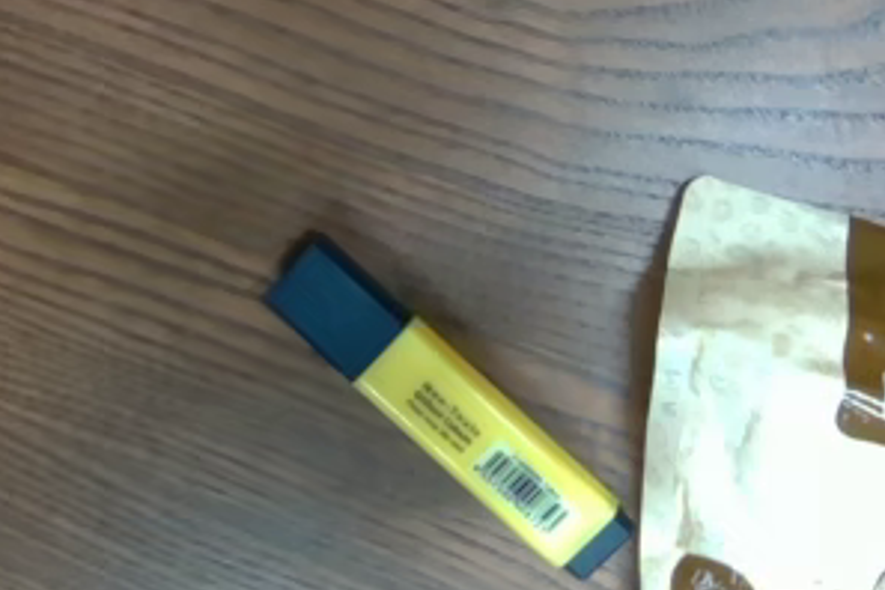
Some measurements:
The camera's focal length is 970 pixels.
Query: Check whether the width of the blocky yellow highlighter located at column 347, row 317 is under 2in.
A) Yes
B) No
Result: A) Yes
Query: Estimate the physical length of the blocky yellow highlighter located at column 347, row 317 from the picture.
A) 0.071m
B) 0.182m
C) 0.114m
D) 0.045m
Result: C) 0.114m
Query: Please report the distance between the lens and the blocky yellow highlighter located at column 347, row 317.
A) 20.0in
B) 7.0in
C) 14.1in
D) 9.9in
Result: D) 9.9in
